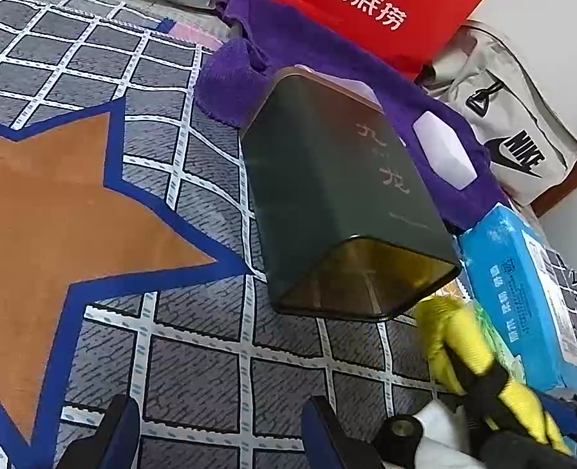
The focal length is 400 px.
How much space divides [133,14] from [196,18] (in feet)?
0.24

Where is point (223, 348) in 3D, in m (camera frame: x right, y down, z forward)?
(-0.026, 0.045, 0.152)

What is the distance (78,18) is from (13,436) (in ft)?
0.95

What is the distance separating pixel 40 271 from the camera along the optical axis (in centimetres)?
12.6

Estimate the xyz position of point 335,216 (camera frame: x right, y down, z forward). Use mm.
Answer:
(18, -7, 148)

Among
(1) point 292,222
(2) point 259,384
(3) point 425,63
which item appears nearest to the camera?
(2) point 259,384

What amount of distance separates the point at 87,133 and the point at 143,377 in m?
0.13

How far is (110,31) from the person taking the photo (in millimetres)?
251

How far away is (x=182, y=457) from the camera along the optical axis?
116 mm

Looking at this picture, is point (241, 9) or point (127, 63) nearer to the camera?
point (127, 63)

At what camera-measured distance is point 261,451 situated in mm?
132

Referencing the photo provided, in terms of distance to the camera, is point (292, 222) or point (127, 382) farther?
point (292, 222)

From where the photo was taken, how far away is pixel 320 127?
0.18 meters

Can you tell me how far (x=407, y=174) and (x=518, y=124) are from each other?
42.5 cm

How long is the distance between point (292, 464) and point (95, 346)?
0.290 feet

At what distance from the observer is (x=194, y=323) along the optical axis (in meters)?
0.15

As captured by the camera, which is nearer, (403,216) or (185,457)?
(185,457)

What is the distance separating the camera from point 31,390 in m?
0.10

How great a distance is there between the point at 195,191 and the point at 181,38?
0.18 m

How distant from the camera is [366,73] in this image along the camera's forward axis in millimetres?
429

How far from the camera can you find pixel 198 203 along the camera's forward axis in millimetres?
183

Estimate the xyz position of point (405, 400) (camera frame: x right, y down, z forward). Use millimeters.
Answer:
(66, 85, 193)

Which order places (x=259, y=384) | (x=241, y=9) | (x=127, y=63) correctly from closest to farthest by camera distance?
(x=259, y=384)
(x=127, y=63)
(x=241, y=9)
